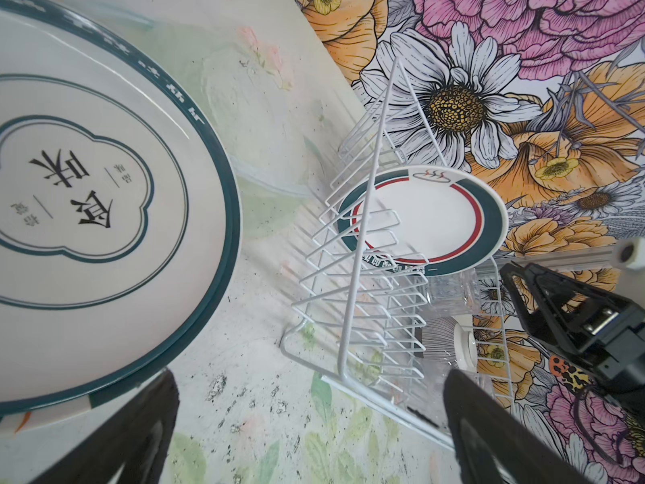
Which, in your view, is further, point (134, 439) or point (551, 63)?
point (551, 63)

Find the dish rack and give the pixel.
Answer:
(353, 234)

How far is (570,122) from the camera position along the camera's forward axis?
0.483m

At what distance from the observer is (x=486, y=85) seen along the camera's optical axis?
1.489 ft

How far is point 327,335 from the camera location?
0.310m

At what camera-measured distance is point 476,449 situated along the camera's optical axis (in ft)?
0.280

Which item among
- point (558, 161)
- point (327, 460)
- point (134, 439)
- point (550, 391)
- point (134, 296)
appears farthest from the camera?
point (550, 391)

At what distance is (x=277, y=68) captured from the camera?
0.324m

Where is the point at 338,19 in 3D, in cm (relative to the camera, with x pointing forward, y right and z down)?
(40.9, 2.4, -32.1)

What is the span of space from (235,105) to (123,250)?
174mm

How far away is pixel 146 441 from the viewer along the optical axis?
0.078 meters

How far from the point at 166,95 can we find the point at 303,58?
256mm

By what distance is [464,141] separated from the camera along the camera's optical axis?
1.792 ft

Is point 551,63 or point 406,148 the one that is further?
point 406,148

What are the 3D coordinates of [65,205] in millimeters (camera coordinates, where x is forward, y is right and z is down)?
(137, -136, -18)

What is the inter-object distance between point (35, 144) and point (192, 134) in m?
0.083

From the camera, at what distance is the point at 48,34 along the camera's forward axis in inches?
5.32

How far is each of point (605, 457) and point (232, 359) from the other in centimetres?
83.4
